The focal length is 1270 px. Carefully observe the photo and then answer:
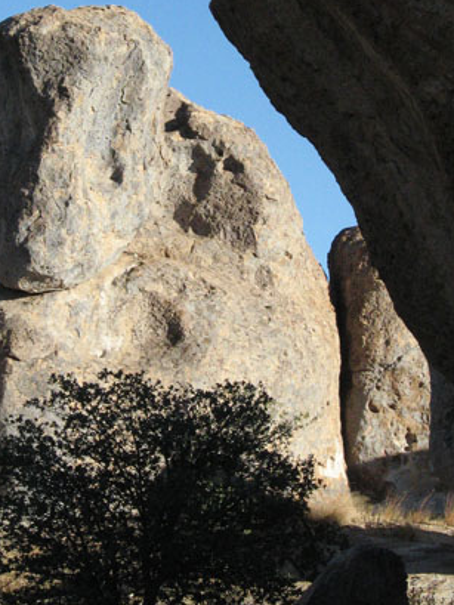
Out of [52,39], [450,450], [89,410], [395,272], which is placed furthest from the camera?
[52,39]

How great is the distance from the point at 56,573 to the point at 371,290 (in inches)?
438

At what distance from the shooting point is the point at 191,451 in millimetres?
9313

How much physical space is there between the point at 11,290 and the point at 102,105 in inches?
106

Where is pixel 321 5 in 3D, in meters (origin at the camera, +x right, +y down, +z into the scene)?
(0.36, -1.12, 4.76)

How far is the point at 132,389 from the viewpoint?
9665 mm

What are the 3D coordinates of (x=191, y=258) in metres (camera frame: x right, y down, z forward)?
(-0.49, -0.62, 17.67)

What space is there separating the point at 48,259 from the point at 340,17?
38.9ft

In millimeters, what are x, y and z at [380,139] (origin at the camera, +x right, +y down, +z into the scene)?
(636, -673, 5260)

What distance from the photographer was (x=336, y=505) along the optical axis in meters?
17.6

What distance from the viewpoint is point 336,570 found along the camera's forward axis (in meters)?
7.55

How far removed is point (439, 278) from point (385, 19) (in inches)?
64.8

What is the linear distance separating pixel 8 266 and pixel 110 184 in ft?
5.97

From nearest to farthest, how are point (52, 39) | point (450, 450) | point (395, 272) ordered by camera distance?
point (395, 272), point (450, 450), point (52, 39)

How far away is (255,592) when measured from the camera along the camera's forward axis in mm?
9047

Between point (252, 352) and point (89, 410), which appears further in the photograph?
point (252, 352)

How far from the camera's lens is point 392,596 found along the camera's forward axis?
25.0 ft

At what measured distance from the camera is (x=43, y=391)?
15710 millimetres

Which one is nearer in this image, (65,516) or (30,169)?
(65,516)

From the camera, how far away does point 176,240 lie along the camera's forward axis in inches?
701

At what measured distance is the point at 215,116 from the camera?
19.1 m

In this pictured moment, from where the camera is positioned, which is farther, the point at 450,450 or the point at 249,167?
the point at 249,167

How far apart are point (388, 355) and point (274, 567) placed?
10.2 m
